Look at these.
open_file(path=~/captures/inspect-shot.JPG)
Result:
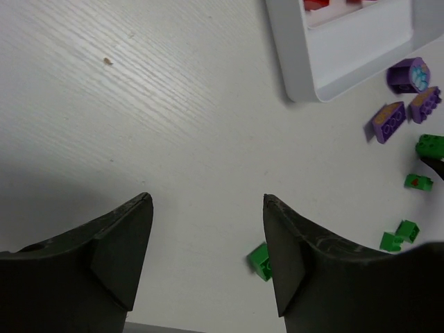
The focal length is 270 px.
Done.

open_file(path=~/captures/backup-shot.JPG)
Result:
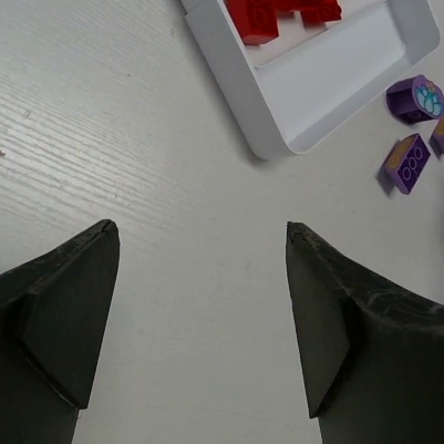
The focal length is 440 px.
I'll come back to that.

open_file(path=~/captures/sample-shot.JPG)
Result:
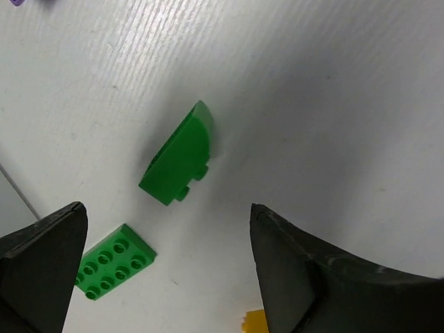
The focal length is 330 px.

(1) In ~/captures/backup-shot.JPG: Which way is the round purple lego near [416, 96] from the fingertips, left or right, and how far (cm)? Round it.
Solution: 21 to the right
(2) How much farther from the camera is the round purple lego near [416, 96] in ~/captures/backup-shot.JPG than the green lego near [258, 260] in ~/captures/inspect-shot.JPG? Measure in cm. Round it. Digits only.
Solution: 13
